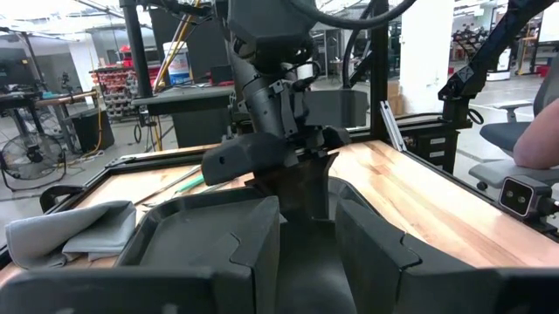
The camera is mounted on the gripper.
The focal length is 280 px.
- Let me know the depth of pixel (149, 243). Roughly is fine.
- 43 cm.
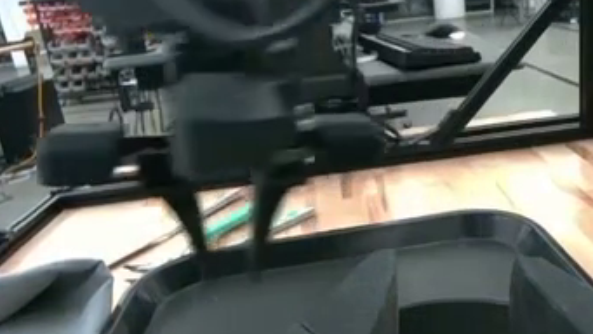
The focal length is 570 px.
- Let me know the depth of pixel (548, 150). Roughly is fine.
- 69 cm.
